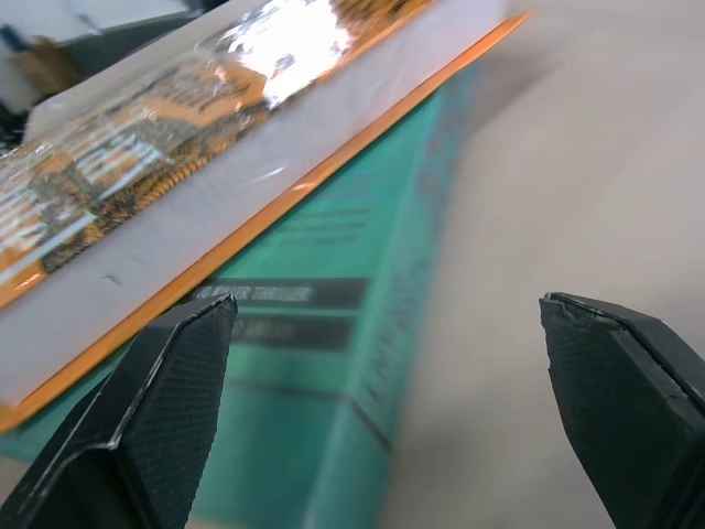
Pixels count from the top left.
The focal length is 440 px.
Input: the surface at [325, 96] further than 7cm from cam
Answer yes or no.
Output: yes
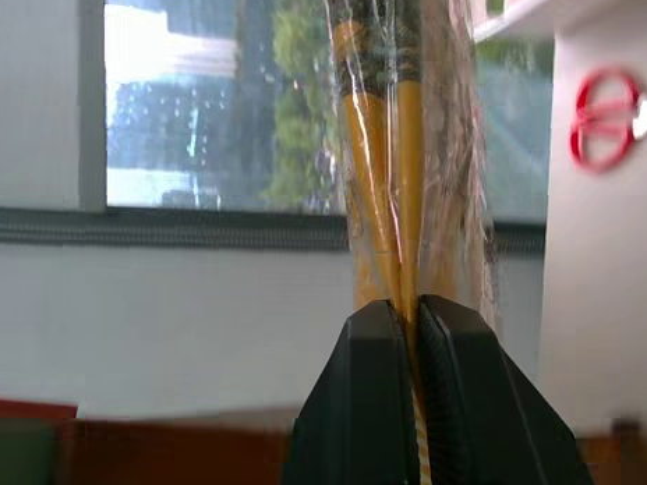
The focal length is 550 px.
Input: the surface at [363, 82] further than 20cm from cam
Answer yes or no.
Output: no
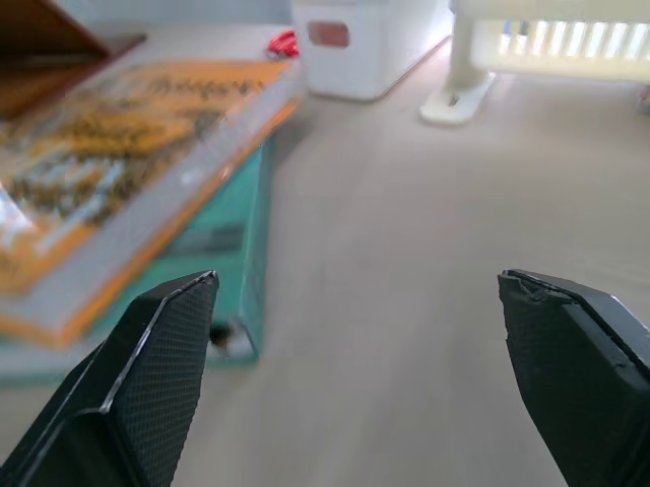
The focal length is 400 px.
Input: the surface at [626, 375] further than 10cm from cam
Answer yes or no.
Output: no
